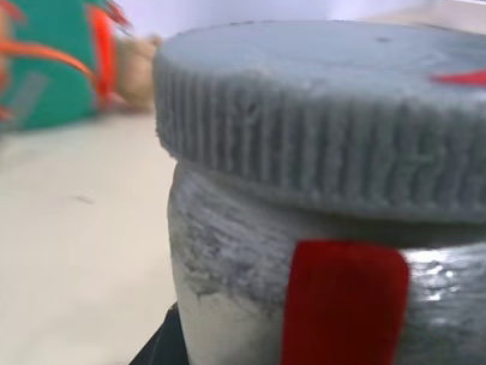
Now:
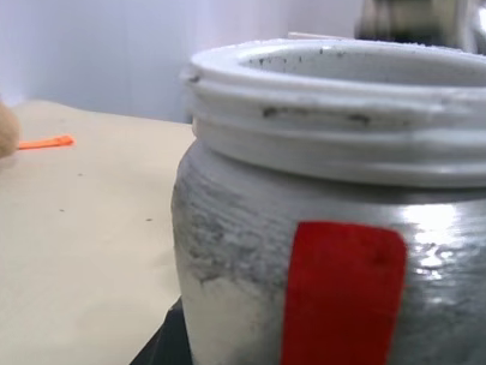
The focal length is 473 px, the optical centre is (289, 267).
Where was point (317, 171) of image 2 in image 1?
moved
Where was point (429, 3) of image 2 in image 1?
out of view
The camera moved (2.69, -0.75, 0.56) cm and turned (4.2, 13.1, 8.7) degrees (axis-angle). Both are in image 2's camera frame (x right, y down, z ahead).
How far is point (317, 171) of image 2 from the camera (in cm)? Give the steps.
Same point in image 1: it moved, so can't triangulate
Estimated depth ≈ 5.4 cm
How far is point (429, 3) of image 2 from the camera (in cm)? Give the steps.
Same point in image 1: out of view, so can't triangulate
Estimated depth ≈ 24.9 cm
